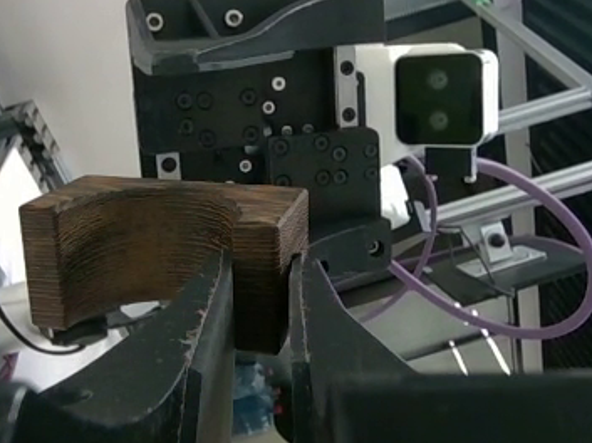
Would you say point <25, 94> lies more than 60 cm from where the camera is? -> yes
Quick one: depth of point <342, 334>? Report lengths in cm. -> around 9.5 cm
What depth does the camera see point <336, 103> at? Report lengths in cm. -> around 28.6 cm
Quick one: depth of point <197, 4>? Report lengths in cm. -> around 24.1 cm
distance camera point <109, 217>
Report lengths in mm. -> around 156 mm
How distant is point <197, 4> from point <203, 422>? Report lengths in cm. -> around 18.9 cm
